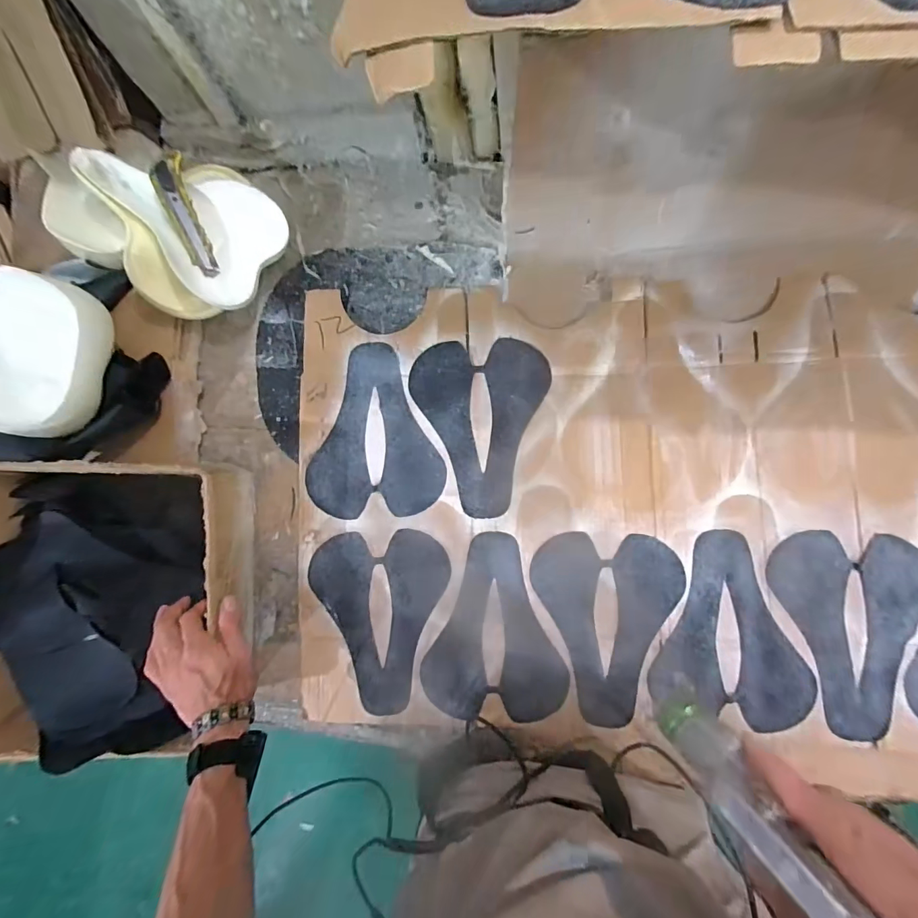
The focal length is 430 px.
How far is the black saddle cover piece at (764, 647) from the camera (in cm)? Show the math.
Edge pixels: (715, 529), (654, 699)
True size parallel to the image plane ≈ 22.7 cm
Apparent size = sqrt((715 - 654)^2 + (699 - 529)^2) = 181 px
Depth = focal length * true size / apparent size = 430 * 22.7 / 181 = 53.9 cm
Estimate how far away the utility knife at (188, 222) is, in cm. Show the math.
Edge pixels: (167, 153), (210, 278)
True size parallel to the image plane ≈ 16.7 cm
Apparent size = sqrt((210 - 167)^2 + (278 - 153)^2) = 132 px
Depth = focal length * true size / apparent size = 430 * 16.7 / 132 = 54.4 cm
